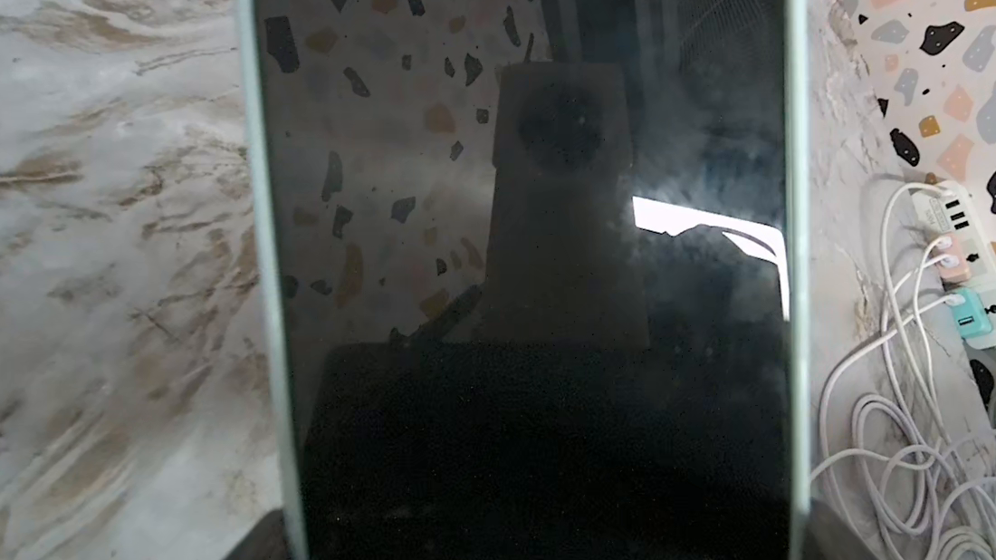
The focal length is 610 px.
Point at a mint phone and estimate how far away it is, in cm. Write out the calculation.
Location: (524, 40)
Endpoints: (277, 290), (804, 282)
Span in the image = √((804 - 277)² + (290 - 282)²) = 527 px
True span ≈ 7.0 cm
Depth = focal length × true span / span in the image = 610 × 7.0 / 527 = 8.1 cm
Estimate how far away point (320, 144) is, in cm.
8.1
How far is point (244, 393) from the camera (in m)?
0.23
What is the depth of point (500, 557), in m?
0.08
